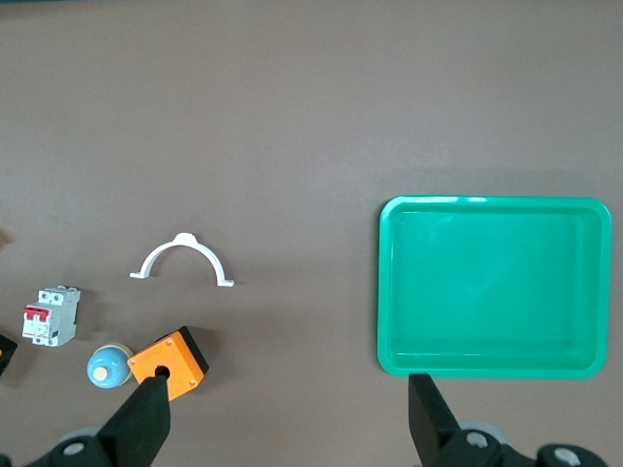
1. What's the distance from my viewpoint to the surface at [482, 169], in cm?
59.9 cm
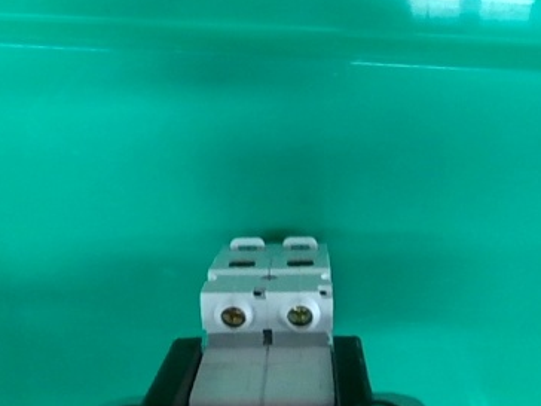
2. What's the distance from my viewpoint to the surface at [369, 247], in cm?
20.0 cm
